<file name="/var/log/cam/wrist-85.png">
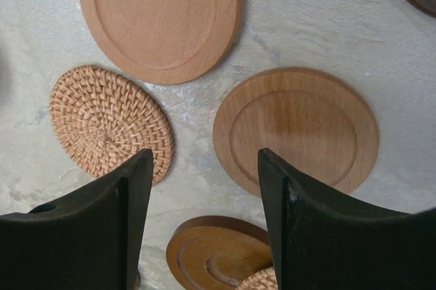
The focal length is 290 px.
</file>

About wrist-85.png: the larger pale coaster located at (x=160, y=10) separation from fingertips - 7.8 centimeters
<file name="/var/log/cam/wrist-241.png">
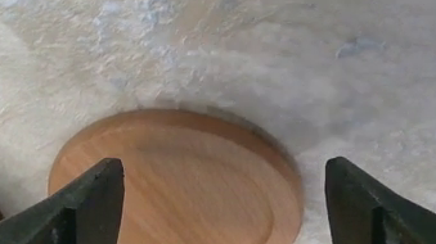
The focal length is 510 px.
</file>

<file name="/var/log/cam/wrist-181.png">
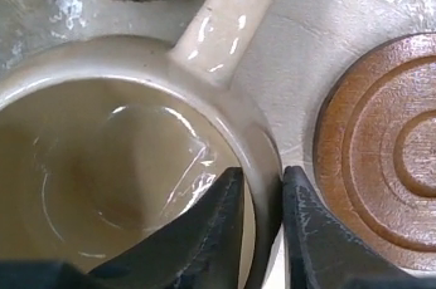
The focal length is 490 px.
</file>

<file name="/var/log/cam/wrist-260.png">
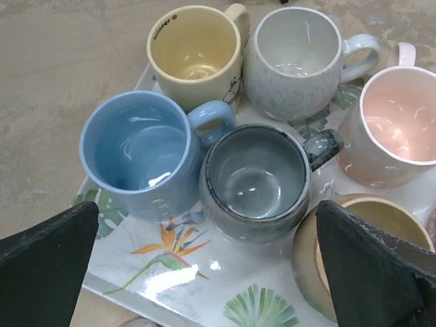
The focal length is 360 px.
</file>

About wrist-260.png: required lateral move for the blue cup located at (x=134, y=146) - Left
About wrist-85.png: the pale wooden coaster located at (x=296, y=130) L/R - Right
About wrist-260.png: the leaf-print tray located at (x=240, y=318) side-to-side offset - Right by 2.1 centimeters
